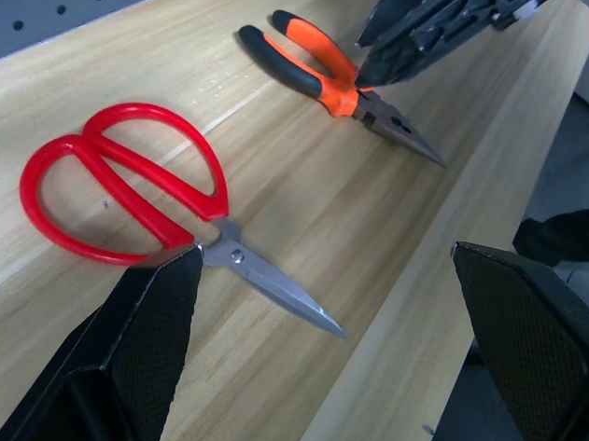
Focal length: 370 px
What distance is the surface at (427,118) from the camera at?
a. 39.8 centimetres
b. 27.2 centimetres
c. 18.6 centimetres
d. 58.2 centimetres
b. 27.2 centimetres
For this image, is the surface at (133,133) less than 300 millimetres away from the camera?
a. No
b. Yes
b. Yes
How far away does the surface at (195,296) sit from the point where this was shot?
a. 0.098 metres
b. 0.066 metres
a. 0.098 metres
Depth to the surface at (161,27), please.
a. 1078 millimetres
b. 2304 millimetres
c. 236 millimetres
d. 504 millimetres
c. 236 millimetres
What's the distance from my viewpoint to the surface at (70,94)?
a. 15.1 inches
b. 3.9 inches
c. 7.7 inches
c. 7.7 inches
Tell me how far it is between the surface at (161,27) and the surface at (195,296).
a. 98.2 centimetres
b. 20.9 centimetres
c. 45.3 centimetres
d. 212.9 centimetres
b. 20.9 centimetres
